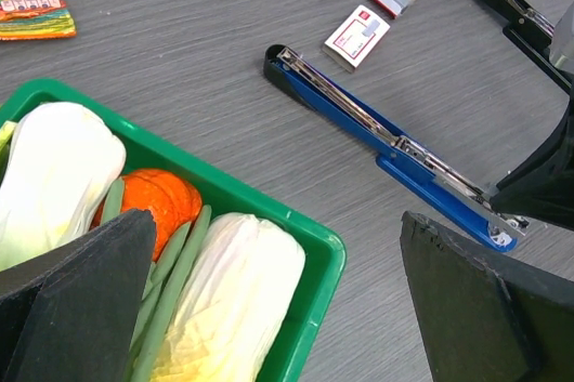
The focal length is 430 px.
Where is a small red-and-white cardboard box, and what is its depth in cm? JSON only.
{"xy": [356, 33], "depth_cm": 42.0}
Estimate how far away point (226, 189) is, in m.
0.28
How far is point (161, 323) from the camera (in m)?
0.23
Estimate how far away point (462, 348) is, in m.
0.10
